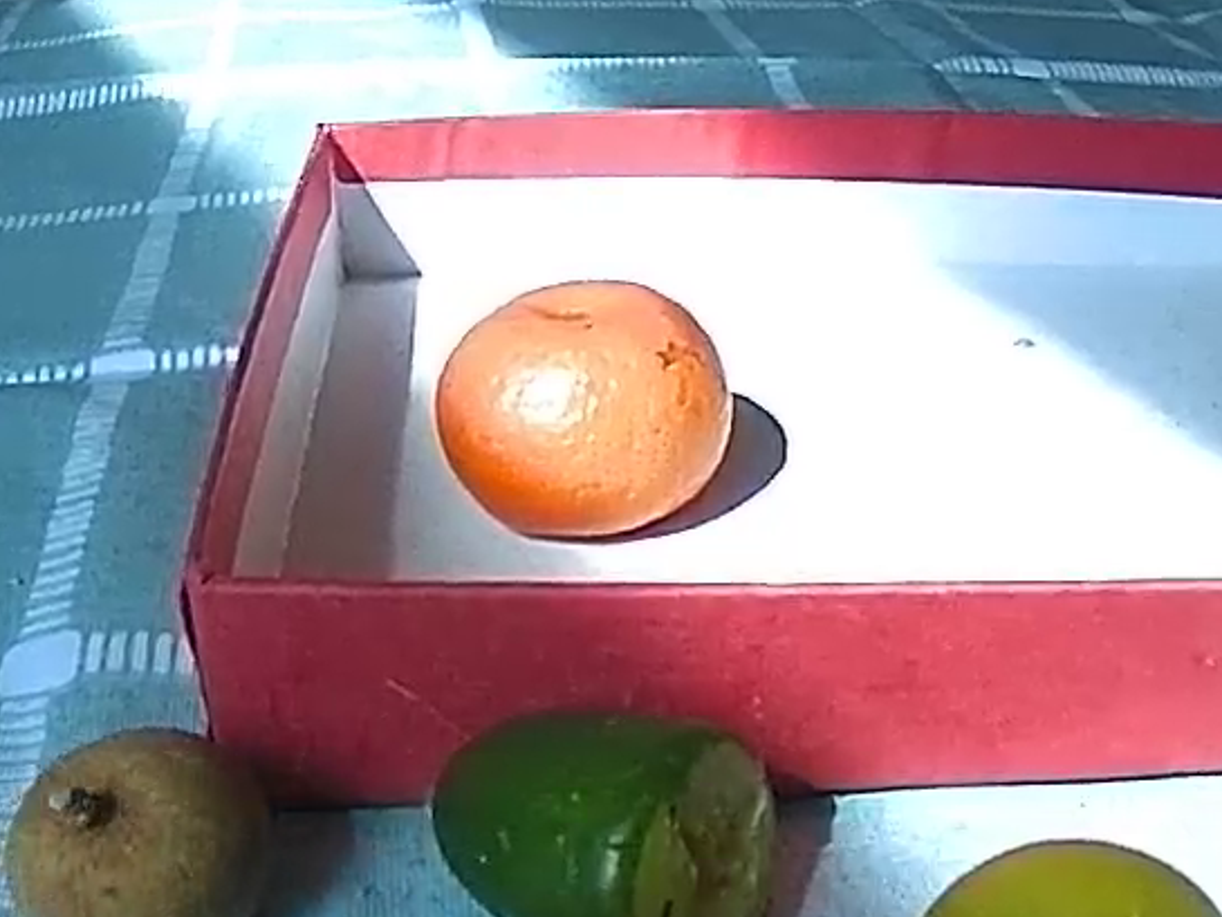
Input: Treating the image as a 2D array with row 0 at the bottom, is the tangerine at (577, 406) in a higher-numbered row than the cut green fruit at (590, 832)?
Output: yes
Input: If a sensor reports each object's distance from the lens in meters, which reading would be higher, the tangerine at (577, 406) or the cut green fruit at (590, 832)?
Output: the tangerine
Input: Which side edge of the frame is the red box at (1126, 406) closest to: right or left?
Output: right
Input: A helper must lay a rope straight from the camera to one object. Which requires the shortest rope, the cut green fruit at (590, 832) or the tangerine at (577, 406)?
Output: the cut green fruit
